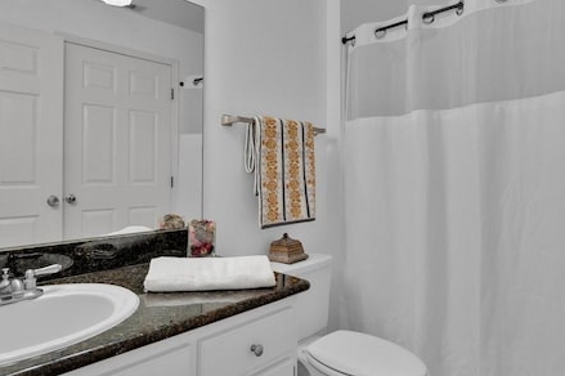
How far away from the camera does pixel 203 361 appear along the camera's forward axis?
985 millimetres

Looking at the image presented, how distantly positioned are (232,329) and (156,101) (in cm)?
90

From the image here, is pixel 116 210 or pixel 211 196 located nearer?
pixel 116 210

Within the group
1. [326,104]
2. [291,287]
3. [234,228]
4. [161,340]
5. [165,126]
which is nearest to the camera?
[161,340]

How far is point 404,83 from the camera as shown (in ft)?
6.70

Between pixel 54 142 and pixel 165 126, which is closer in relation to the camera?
pixel 54 142

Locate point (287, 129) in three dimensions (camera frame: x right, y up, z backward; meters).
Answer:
(0.02, 0.28, -1.82)

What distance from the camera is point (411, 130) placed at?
1952 millimetres

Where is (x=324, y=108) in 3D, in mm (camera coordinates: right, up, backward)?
(249, 476, -2293)

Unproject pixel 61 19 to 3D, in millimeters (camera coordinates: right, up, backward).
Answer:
(-730, 554, -1212)

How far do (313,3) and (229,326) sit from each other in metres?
1.84

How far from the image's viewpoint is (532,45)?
1626 millimetres

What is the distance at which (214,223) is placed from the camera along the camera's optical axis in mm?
1607

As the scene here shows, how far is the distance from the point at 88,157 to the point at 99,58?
1.15 feet

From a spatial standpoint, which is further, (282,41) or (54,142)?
(282,41)

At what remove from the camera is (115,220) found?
1.36 metres

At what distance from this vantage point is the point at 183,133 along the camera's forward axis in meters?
1.56

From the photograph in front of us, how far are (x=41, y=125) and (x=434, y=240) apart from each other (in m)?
1.72

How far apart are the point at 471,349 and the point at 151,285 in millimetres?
1496

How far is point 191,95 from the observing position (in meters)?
1.57

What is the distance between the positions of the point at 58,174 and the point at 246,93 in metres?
0.90

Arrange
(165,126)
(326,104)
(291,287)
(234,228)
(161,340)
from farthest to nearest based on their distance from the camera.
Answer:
(326,104) → (234,228) → (165,126) → (291,287) → (161,340)

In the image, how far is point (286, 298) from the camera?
1.19 meters
